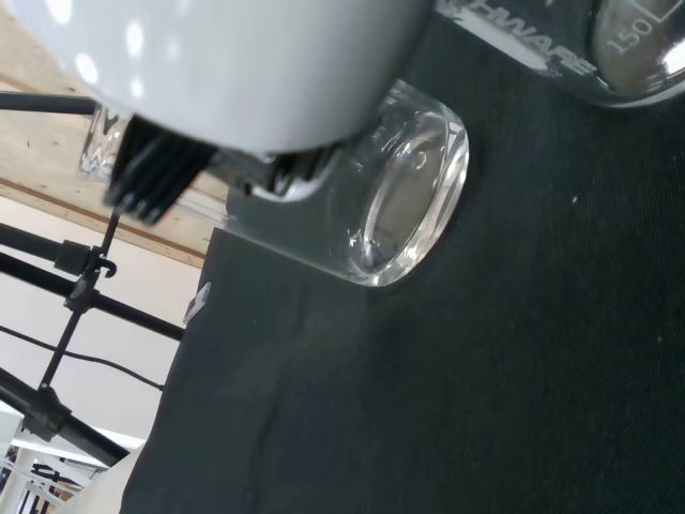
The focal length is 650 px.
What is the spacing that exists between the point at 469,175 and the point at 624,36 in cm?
7.3

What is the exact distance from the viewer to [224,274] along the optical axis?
0.44m

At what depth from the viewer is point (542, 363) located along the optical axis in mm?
129

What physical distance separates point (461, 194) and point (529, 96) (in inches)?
1.23

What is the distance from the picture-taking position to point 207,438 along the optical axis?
0.32 metres

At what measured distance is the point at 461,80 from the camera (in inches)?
8.46

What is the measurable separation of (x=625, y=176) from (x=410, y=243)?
7.6cm

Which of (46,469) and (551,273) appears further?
(46,469)

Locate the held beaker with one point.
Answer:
[369, 203]

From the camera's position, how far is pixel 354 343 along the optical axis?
0.21m

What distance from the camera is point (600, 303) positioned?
0.12 metres

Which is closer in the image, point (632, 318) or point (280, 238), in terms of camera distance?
point (632, 318)

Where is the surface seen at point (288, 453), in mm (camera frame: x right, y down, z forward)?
(-19, 66, 224)

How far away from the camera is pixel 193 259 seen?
76.56 inches

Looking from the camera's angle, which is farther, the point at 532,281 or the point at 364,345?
the point at 364,345

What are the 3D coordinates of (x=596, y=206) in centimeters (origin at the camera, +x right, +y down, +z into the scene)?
(5.0, -1.1, 13.2)

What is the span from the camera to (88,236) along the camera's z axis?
187.4cm

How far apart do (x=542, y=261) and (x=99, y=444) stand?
532 millimetres
